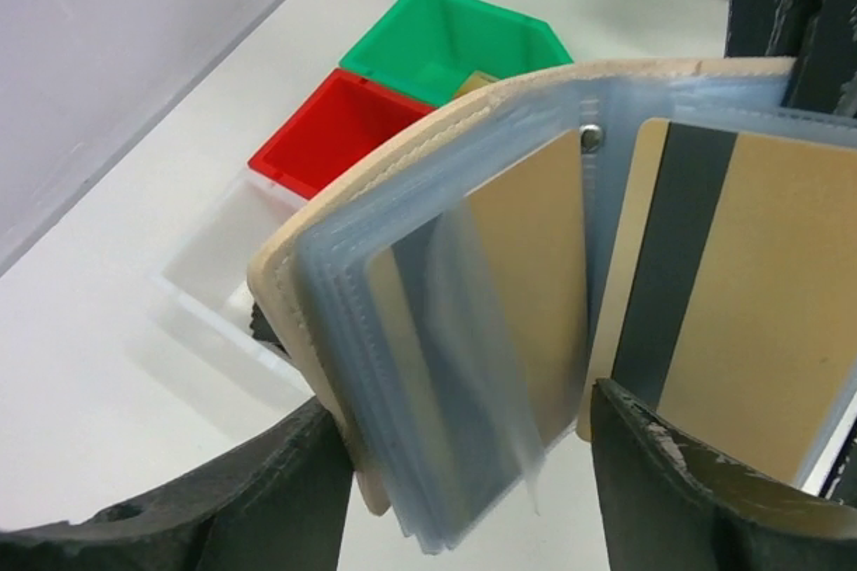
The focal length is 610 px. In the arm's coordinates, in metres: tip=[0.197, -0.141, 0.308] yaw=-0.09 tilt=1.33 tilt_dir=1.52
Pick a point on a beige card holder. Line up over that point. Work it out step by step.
Beige card holder: at (299, 278)
Spot straight below the gripper: (473, 391)
Error right in the image: about -0.019 m
Error up in the image: about 0.002 m
Image right, in the arm's axes = (cos(yaw), sin(yaw)) = (cos(-0.09), sin(-0.09)) = (0.996, -0.090)
Image up, in the arm's axes = (-sin(yaw), cos(yaw)) = (0.090, 0.996)
Move = error right * image right + error up * image up = -0.019 * (0.996, -0.090) + 0.002 * (0.090, 0.996) = (-0.019, 0.004) m
Target = tip + move = (0.197, -0.141) + (-0.019, 0.004) = (0.178, -0.137) m
Distance to move = sqrt((-0.019)^2 + 0.004^2) = 0.019 m
Lined up already (within 0.02 m)? 0.019 < 0.02, so yes
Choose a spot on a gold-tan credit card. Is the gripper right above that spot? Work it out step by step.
Gold-tan credit card: at (790, 300)
Spot straight below the gripper: (473, 391)
Error right in the image: about 0.068 m
Error up in the image: about 0.005 m
Image right, in the arm's axes = (cos(yaw), sin(yaw)) = (cos(-0.09), sin(-0.09)) = (0.996, -0.090)
Image up, in the arm's axes = (-sin(yaw), cos(yaw)) = (0.090, 0.996)
Move = error right * image right + error up * image up = 0.068 * (0.996, -0.090) + 0.005 * (0.090, 0.996) = (0.068, -0.001) m
Target = tip + move = (0.197, -0.141) + (0.068, -0.001) = (0.265, -0.142) m
Distance to move = sqrt(0.068^2 + (-0.001)^2) = 0.068 m
Lined up (within 0.02 m)? 0.068 >= 0.02, so no
